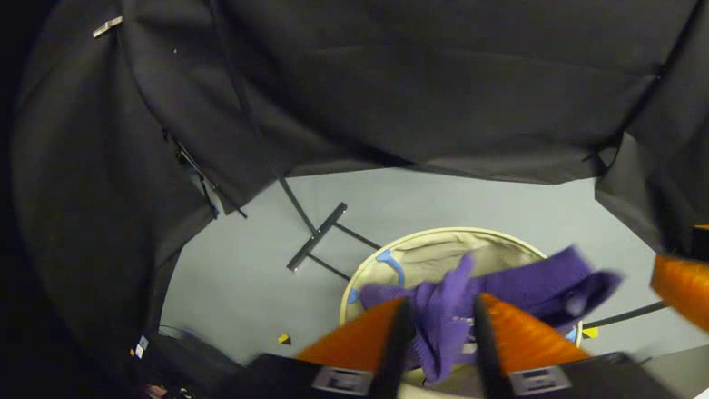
From the viewpoint of this photo, point <377, 71> is 70 centimetres away.
Judging by eye, point <601, 242> is 83 centimetres from the camera.
As the crow flies, point <536, 54> to point <377, 71> is 44 centimetres.
